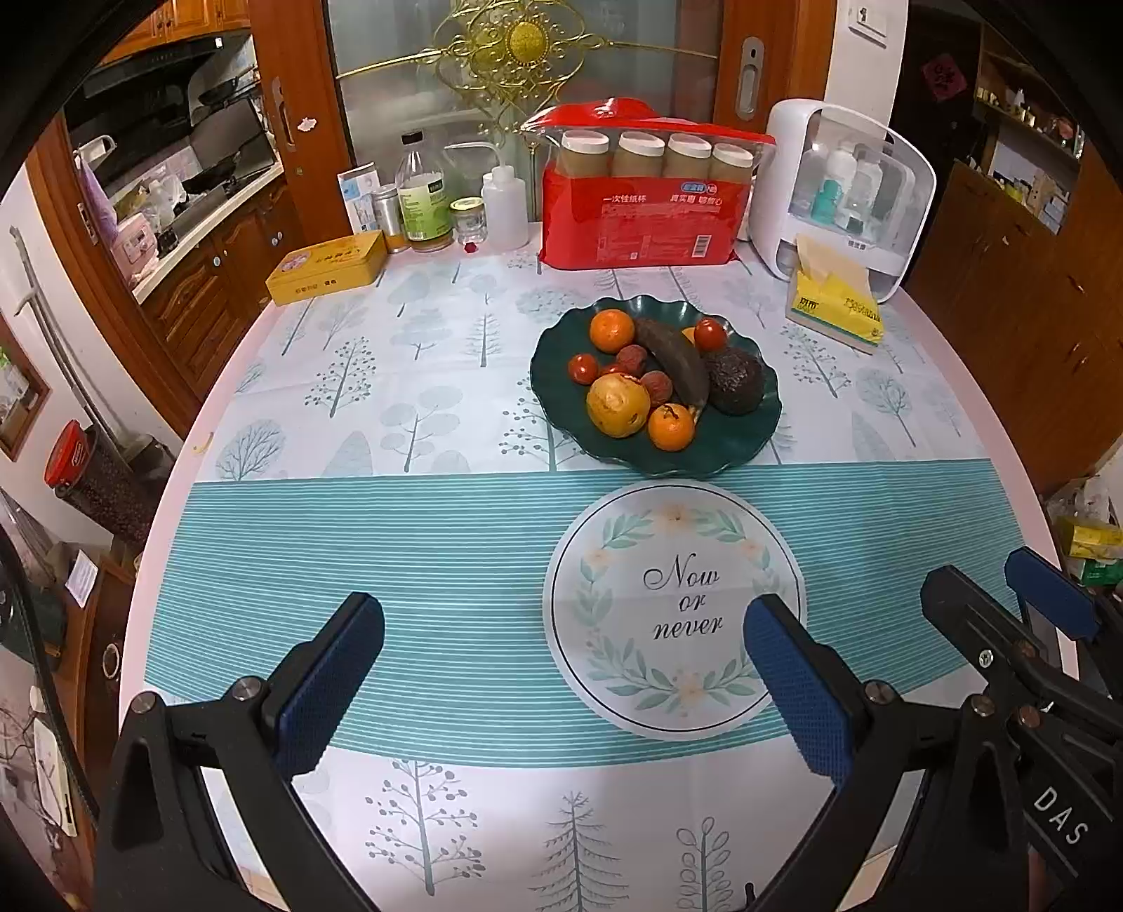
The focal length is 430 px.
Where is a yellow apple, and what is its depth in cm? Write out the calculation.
Pixel: (618, 405)
Edges: (588, 391), (647, 420)
Apparent size = √((647 − 588)² + (420 − 391)²) = 66 px
Real size ≈ 5.5 cm
Distance from the camera = focal length × real size / apparent size = 430 × 5.5 / 66 = 35.8 cm
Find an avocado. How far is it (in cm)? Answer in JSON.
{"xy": [734, 379], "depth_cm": 34.9}
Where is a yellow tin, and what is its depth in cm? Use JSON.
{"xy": [327, 267], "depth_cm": 50.8}
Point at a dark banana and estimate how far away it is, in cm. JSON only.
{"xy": [678, 362], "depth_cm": 36.1}
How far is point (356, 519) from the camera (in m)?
0.34
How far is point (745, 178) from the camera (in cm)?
42.6
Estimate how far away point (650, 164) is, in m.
0.40
